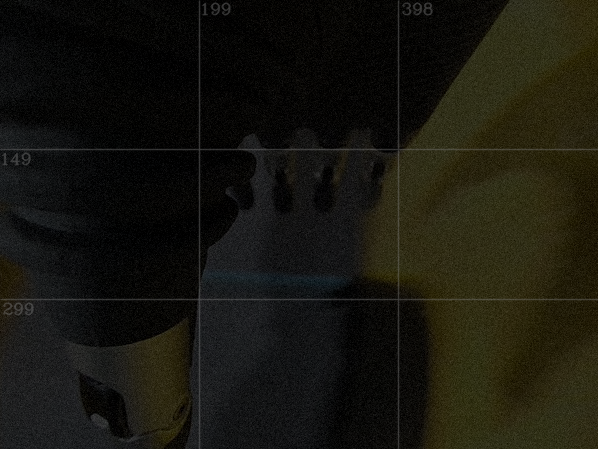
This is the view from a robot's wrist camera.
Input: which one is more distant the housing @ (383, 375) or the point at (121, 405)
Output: housing @ (383, 375)
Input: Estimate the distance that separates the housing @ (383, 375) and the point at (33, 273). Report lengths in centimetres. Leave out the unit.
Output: 16.1
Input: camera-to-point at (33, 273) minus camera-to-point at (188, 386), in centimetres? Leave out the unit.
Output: -2.8
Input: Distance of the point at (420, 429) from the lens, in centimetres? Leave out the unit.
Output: 15.2
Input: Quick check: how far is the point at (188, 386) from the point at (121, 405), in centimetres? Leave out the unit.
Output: 1.9
